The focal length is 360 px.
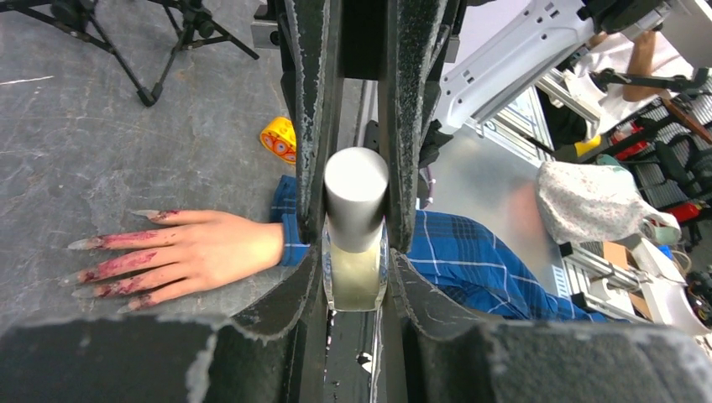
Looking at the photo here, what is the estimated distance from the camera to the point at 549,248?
759mm

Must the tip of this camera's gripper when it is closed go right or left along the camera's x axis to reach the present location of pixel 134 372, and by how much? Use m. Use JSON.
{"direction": "left", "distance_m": 0.018}

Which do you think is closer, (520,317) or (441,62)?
(441,62)

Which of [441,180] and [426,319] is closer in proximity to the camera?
[426,319]

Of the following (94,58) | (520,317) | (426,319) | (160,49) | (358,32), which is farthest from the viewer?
(520,317)

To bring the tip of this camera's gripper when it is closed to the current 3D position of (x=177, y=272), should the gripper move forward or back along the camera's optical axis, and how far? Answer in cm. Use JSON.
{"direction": "forward", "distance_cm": 19.2}

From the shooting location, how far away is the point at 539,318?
54.8 cm

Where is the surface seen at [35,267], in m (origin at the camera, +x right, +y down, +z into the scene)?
(-0.281, 0.056, 0.310)

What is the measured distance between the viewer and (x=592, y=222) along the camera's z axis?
0.711 m

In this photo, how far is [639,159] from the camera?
135.66 inches

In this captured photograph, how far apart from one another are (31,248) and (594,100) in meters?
1.567

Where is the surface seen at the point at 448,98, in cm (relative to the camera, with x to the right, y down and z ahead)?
(10.8, -12.9, 45.2)

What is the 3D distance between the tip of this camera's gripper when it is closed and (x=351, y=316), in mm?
320

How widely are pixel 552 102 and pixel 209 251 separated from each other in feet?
4.330

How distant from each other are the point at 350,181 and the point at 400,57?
0.100 ft

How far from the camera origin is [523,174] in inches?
33.67

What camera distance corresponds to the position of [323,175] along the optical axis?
3.32 inches

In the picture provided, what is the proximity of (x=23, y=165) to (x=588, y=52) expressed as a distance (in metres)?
1.934

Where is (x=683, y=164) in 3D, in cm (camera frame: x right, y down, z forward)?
(286.8, -33.4, 320.1)

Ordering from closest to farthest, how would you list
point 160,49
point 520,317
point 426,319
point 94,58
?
point 426,319 → point 94,58 → point 160,49 → point 520,317

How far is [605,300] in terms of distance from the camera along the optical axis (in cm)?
75.3

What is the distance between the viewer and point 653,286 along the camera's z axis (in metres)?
0.814

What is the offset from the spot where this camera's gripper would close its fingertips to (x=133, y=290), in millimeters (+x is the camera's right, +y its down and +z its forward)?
(-205, 62, 177)

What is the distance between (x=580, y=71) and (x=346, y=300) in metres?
1.803

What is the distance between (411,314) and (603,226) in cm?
77.5

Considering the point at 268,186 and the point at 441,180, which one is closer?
the point at 268,186

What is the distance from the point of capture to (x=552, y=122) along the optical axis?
1360 mm
